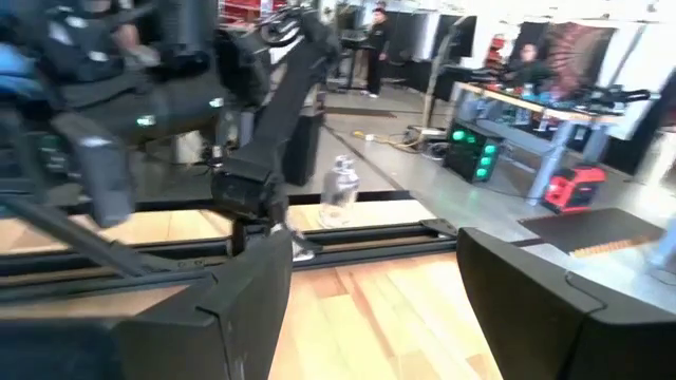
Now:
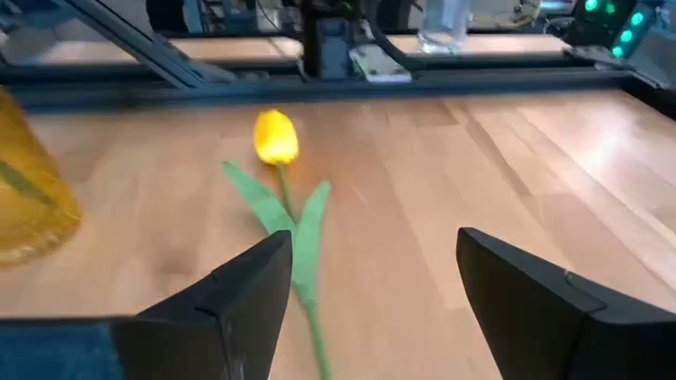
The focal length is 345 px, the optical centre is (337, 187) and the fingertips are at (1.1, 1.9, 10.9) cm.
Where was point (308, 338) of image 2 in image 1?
out of view
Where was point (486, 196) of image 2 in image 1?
[364, 360]
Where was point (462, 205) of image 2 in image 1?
[348, 370]
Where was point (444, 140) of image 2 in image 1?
[337, 311]
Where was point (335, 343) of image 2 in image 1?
out of view
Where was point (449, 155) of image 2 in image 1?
[340, 325]
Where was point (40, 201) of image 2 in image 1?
out of view
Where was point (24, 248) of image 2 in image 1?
out of view
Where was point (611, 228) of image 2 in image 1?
[442, 378]
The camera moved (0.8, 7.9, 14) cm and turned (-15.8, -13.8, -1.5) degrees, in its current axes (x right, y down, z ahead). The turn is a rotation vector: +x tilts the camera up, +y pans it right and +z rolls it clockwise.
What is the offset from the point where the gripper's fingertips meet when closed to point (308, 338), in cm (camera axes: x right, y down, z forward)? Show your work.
Same point in image 1: out of view, so can't triangulate
Depth by eye ≈ 18.0 cm
Right of the camera = (x - centre x) · depth / focal length = (308 - 337) · 18.0 / 345 = -1.5 cm
Down from the camera = (y - centre y) · depth / focal length = (338 - 187) · 18.0 / 345 = 7.9 cm
Offset = (right, down, depth) - fingertips = (-1.5, 7.9, 18.0) - (1.1, 1.9, 10.9) = (-2.6, 6.0, 7.1) cm
Between the fingers? no
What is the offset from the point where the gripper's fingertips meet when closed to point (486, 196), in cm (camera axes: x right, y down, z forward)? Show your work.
Same point in image 1: (364, 360)
Lens distortion: small
Corrected for the turn = (364, 360) rotated by (15.8, 13.8, 1.5) degrees = (441, 259)
Disparity in y = 259 - 196 = 63 px
Pixels from centre = 259 - 187 = 72 px
Depth = (focal length · move down - pixels from centre · move ahead) / disparity = (345 · 7.9 - 72 · 14) / 63 = (2725.5 - 1008) / 63 = 1717.5 / 63 = 27.3 cm
Right of the camera = (x - centre x) · depth / focal length = (486 - 337) · 27.3 / 345 = 11.8 cm
Down from the camera = (y - centre y) · depth / focal length = (196 - 187) · 27.3 / 345 = 0.7 cm
Offset = (right, down, depth) - fingertips = (11.8, 0.7, 27.3) - (1.1, 1.9, 10.9) = (10.7, -1.2, 16.4) cm
Between the fingers? no
